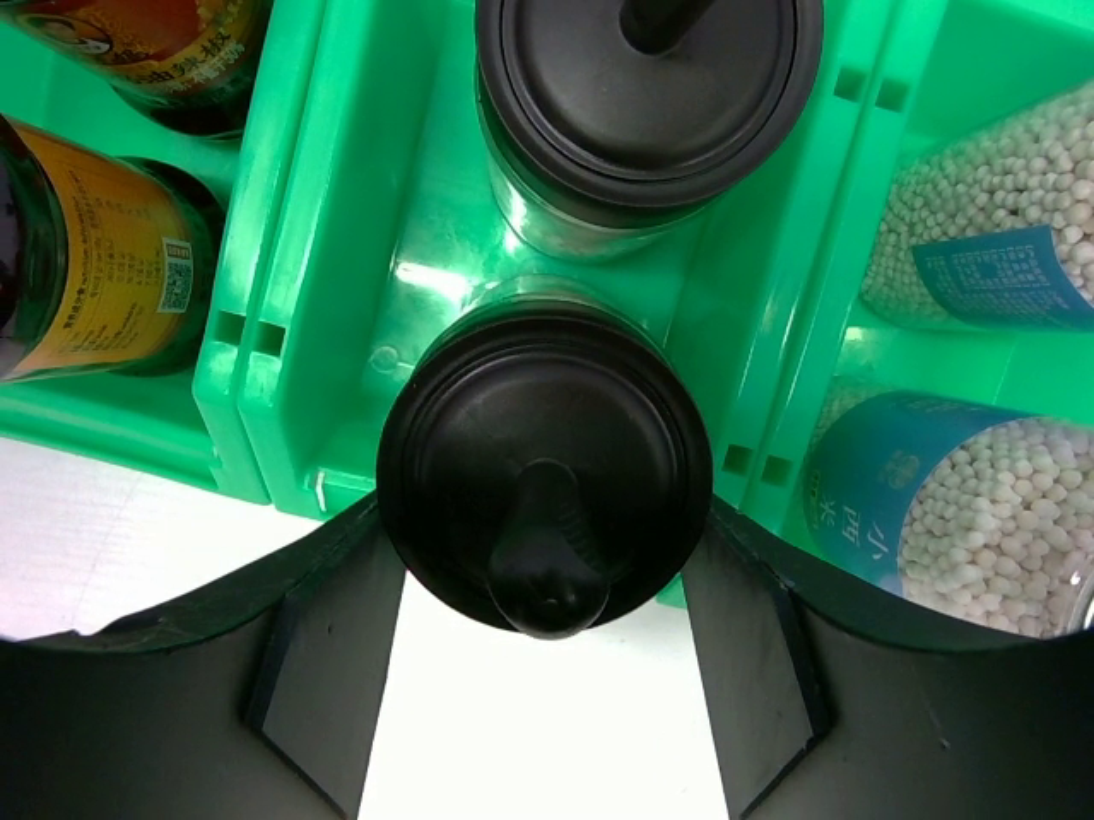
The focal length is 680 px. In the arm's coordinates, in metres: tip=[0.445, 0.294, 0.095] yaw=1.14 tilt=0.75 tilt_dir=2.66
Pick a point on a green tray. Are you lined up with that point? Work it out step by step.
Green tray: pixel (146, 426)
Spot straight below the gripper: (541, 501)
Gap right in the picture ≈ -0.109 m
Gap up in the picture ≈ 0.013 m
Picture right, in the arm's axes = (cos(yaw), sin(yaw)) = (cos(1.14), sin(1.14)) = (0.418, 0.909)
Picture up, in the arm's axes = (-sin(yaw), cos(yaw)) = (-0.909, 0.418)
Move = gap right * picture right + gap up * picture up = -0.109 * (0.418, 0.909) + 0.013 * (-0.909, 0.418) = (-0.057, -0.094) m
New position = tip + move = (0.445, 0.294) + (-0.057, -0.094) = (0.388, 0.200) m
Length of the move = sqrt((-0.057)^2 + (-0.094)^2) = 0.110 m
Lined up (within 0.02 m)? 0.110 >= 0.02, so no
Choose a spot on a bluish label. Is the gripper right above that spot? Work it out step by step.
Bluish label: pixel (997, 281)
Spot straight below the gripper: (541, 501)
Gap right in the picture ≈ 0.111 m
Gap up in the picture ≈ 0.049 m
Picture right, in the arm's axes = (cos(yaw), sin(yaw)) = (cos(1.14), sin(1.14)) = (0.418, 0.909)
Picture up, in the arm's axes = (-sin(yaw), cos(yaw)) = (-0.909, 0.418)
Move = gap right * picture right + gap up * picture up = 0.111 * (0.418, 0.909) + 0.049 * (-0.909, 0.418) = (0.002, 0.121) m
New position = tip + move = (0.445, 0.294) + (0.002, 0.121) = (0.447, 0.415) m
Length of the move = sqrt(0.002^2 + 0.121^2) = 0.121 m
Lined up (within 0.02 m)? 0.121 >= 0.02, so no
